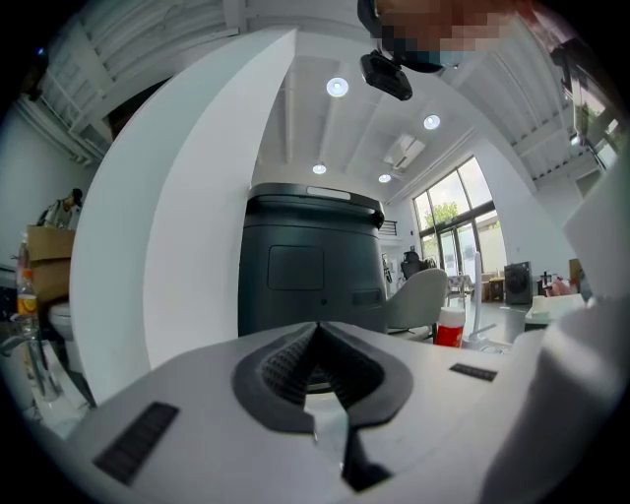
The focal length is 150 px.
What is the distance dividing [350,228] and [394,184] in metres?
6.732

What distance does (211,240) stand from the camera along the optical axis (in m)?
0.195

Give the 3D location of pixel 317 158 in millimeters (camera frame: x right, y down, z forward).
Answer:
(66, -3647, 5328)

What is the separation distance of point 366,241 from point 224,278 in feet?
1.372

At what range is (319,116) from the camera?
3625 millimetres

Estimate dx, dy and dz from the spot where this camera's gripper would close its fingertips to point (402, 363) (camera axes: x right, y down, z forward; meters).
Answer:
(0.030, -0.004, -0.059)

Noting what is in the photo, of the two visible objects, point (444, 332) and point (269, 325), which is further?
point (269, 325)

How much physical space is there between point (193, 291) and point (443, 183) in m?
6.846

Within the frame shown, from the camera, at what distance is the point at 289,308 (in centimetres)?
37.0

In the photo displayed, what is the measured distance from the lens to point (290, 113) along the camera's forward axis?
343.6 centimetres

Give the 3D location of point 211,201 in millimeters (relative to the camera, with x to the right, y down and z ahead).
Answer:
(-153, -73, 185)

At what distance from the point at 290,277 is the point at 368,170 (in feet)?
21.497

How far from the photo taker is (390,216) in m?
6.331

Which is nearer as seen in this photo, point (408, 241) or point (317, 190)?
point (317, 190)

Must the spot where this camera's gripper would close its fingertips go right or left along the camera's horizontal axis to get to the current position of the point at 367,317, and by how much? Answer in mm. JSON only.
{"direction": "right", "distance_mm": 152}

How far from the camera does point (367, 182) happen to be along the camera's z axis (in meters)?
5.845

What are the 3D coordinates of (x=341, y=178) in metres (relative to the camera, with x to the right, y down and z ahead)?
(1.039, -2.980, 5.709)

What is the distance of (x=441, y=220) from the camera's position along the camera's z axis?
449.9 cm

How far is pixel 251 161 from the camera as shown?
0.339 metres

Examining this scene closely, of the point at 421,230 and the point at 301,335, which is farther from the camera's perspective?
the point at 421,230

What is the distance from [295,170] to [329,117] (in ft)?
7.942

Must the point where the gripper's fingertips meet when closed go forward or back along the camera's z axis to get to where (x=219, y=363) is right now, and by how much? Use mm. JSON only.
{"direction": "back", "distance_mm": 60}

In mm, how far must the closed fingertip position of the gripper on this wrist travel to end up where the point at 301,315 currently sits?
289

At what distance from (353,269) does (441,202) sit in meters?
6.369

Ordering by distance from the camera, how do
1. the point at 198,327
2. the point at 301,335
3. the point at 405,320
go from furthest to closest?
1. the point at 405,320
2. the point at 198,327
3. the point at 301,335

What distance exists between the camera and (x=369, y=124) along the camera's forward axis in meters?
3.566

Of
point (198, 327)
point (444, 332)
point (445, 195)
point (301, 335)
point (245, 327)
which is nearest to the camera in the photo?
point (301, 335)
